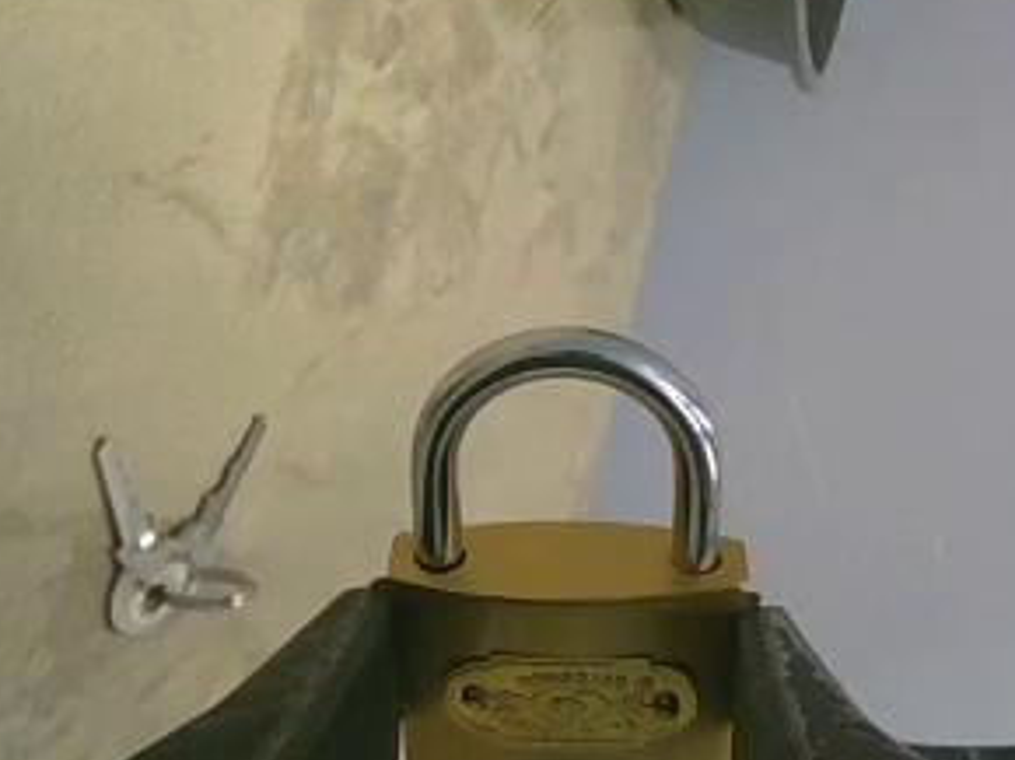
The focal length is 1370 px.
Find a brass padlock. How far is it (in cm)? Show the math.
Location: (565, 649)
Opposite edges: (393, 567), (743, 567)
Span in the image = 743 − 393 = 350 px
True span ≈ 3.6 cm
Depth = focal length × true span ÷ span in the image = 1370 × 3.6 ÷ 350 = 14.1 cm
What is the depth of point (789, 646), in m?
0.128
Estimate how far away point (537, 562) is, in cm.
14.1
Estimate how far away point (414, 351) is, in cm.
36.8
